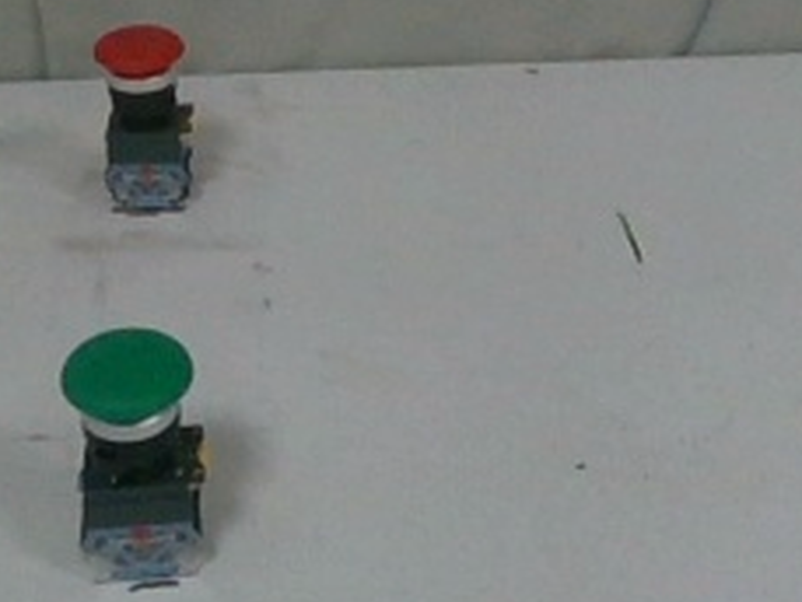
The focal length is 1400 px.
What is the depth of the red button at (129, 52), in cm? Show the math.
Real size ≈ 3.7 cm
Opposite edges: (96, 52), (183, 52)
Size in the image = 183 - 96 = 87 px
Distance from the camera = focal length * real size / size in the image = 1400 * 3.7 / 87 = 59.5 cm
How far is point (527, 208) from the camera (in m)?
0.615
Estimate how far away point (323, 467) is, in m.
0.478
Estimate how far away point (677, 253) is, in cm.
58.2
